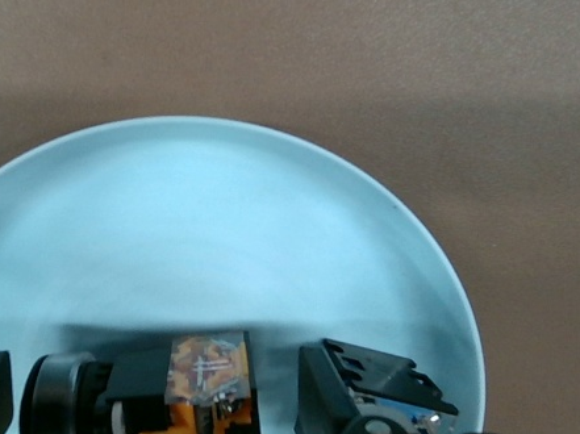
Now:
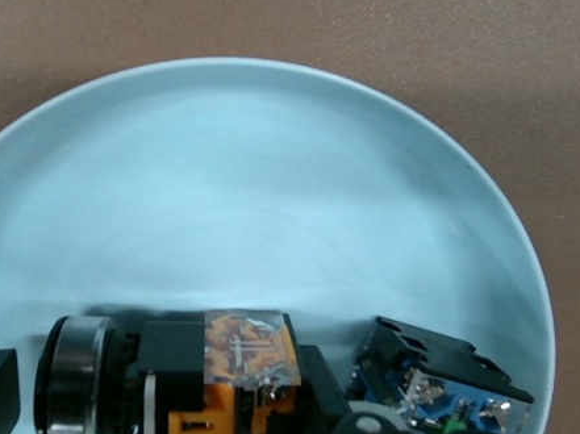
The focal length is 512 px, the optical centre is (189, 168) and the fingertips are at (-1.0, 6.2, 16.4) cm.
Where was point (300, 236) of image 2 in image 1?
[254, 267]
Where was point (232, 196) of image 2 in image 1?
[193, 233]
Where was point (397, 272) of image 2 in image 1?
[342, 298]
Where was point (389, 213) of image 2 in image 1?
[333, 245]
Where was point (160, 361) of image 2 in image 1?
[127, 388]
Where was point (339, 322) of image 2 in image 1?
[291, 344]
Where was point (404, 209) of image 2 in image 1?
[346, 242]
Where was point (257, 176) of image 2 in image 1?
[213, 216]
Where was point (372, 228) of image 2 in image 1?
[318, 258]
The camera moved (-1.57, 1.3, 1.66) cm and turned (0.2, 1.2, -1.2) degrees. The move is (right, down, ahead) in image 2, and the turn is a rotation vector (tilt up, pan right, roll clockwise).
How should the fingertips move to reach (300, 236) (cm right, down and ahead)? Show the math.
Same point in image 1: (254, 267)
Lens distortion: small
Corrected for the turn = (254, 267) rotated by (-0.2, -1.2, 1.2) degrees = (241, 270)
Disparity in x = 241 - 300 = -59 px
Pixels from centre = 241 - 189 = 52 px
Depth = (focal length · move right - pixels from centre · move ahead) / disparity = (512 · (-1.57) - 52 · 1.66) / (-59) = (-803.84 - 86.32) / (-59) = -890.16 / (-59) = 15.1 cm
Right of the camera = (x - centre x) · depth / focal length = (300 - 189) · 15.1 / 512 = 3.3 cm
Down from the camera = (y - centre y) · depth / focal length = (236 - 168) · 15.1 / 512 = 2.0 cm
Offset = (right, down, depth) - fingertips = (3.3, 2.0, 15.1) - (-1.0, 6.2, 16.4) = (4.3, -4.2, -1.3) cm
Between the fingers? no
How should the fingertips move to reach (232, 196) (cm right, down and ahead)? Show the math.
Same point in image 1: (193, 233)
Lens distortion: small
Corrected for the turn = (193, 233) rotated by (-0.2, -1.2, 1.2) degrees = (181, 235)
Disparity in x = 181 - 232 = -51 px
Pixels from centre = 181 - 189 = -8 px
Depth = (focal length · move right - pixels from centre · move ahead) / disparity = (512 · (-1.57) - (-8) · 1.66) / (-51) = (-803.84 - (-13.28)) / (-51) = -790.56 / (-51) = 15.5 cm
Right of the camera = (x - centre x) · depth / focal length = (232 - 189) · 15.5 / 512 = 1.3 cm
Down from the camera = (y - centre y) · depth / focal length = (196 - 168) · 15.5 / 512 = 0.8 cm
Offset = (right, down, depth) - fingertips = (1.3, 0.8, 15.5) - (-1.0, 6.2, 16.4) = (2.3, -5.4, -0.9) cm
Between the fingers? no
